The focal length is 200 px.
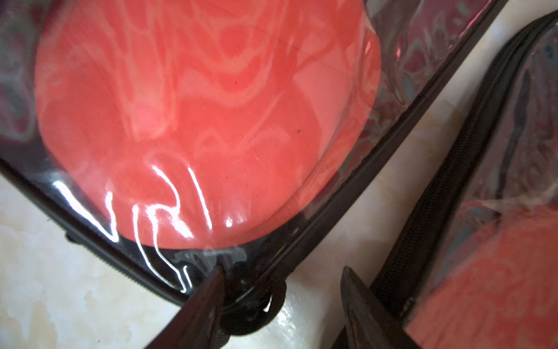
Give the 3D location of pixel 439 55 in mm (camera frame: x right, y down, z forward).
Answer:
(99, -66, 121)

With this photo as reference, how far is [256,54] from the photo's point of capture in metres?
0.10

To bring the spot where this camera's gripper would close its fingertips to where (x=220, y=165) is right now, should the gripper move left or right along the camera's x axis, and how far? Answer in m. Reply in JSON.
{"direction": "left", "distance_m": 0.031}

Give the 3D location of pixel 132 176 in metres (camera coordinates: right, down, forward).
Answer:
(-0.072, 0.003, 0.095)

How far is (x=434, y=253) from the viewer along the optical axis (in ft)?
0.31

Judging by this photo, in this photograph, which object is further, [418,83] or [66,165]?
[418,83]

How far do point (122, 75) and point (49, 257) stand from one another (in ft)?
0.36

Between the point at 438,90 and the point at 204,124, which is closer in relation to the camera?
the point at 204,124

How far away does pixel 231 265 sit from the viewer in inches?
4.03

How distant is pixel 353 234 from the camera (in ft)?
0.39

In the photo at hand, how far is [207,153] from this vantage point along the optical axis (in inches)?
3.90

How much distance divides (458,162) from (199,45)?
0.15 meters

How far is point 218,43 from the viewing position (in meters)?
0.10

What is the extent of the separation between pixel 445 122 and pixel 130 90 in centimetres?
17.8

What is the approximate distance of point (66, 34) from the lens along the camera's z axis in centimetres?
9.1

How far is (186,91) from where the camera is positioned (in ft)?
0.32

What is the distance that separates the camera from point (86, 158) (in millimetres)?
92

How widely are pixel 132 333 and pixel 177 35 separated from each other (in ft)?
0.51

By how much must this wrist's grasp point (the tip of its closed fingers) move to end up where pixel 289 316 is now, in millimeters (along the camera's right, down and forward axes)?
(5, 30, 20)

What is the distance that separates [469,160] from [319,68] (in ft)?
0.30

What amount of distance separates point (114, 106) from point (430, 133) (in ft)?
0.57

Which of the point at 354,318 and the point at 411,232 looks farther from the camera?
the point at 411,232

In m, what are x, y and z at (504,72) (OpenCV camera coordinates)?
(0.126, -0.051, 0.109)

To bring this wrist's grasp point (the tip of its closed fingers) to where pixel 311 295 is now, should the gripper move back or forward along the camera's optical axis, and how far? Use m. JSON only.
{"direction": "forward", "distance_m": 0.021}

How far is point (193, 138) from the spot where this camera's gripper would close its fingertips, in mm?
79
